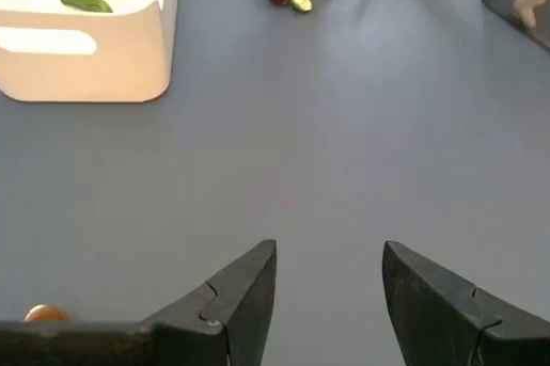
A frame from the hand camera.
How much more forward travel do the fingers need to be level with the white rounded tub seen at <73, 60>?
~5.8 inches
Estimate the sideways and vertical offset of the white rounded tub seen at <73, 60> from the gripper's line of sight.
left by 6.4 inches, then up by 2.3 inches
